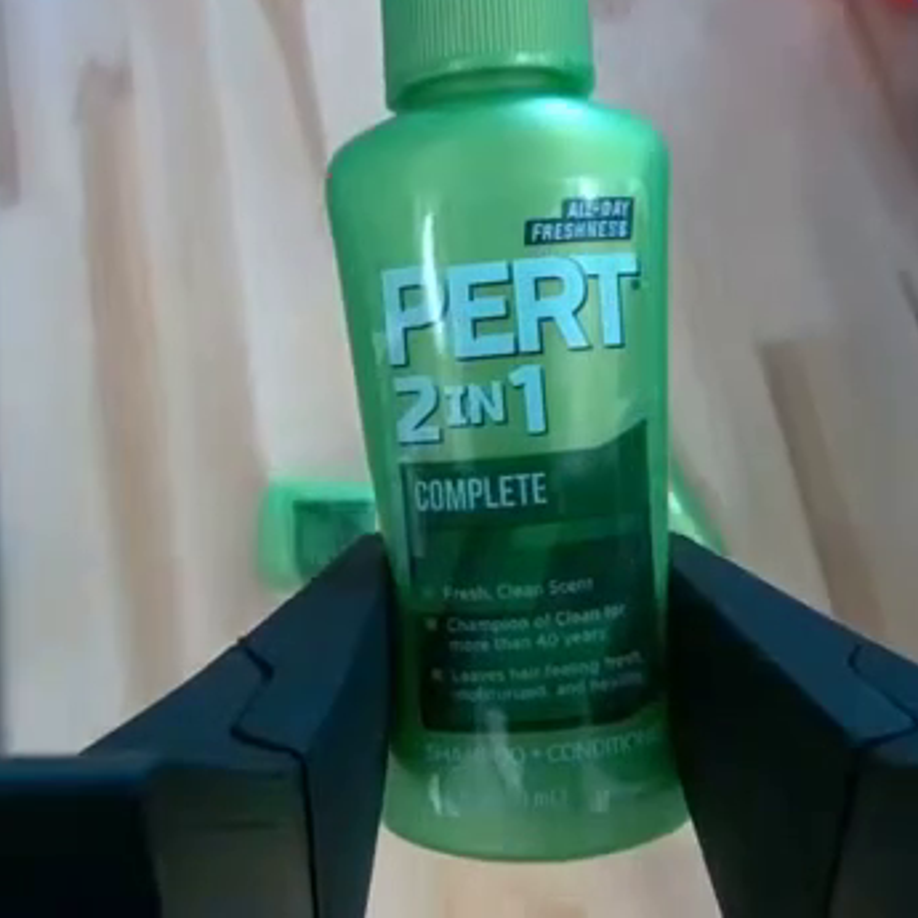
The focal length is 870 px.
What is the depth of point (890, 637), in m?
0.23
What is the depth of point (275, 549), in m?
0.28
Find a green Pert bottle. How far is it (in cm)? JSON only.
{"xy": [498, 195], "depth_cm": 8.4}
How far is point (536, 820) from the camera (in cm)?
8.9
